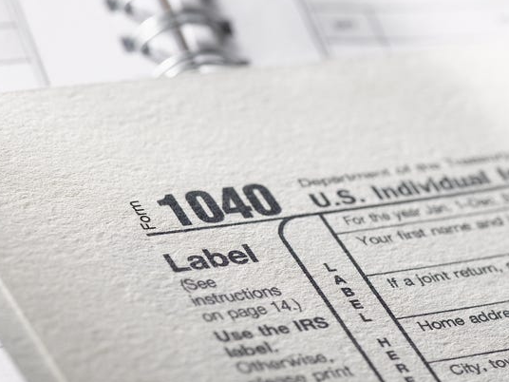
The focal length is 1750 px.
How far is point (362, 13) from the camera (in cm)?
27.6
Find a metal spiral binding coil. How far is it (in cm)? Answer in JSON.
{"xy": [168, 5], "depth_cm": 26.4}
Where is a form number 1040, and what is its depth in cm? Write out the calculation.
Location: (223, 205)
Endpoints: (158, 204), (277, 201)
Size in the image = sqrt((277 - 158)^2 + (204 - 201)^2) = 119 px
True size ≈ 1.6 cm
Distance from the camera = focal length * true size / size in the image = 1750 * 1.6 / 119 = 23.5 cm
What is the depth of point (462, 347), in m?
0.226
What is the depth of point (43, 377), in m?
0.213
